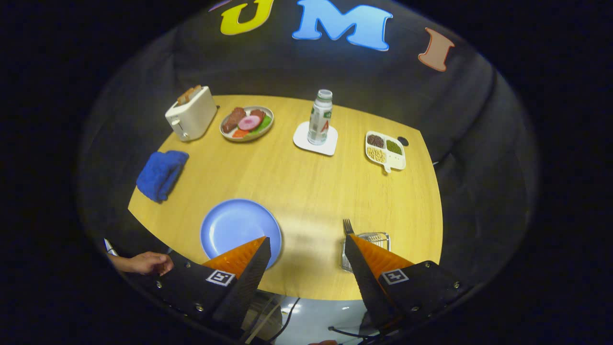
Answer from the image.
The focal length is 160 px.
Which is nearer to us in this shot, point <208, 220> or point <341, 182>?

Point <208, 220>.

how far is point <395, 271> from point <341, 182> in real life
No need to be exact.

37 cm.

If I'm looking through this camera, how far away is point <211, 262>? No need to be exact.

8 cm.

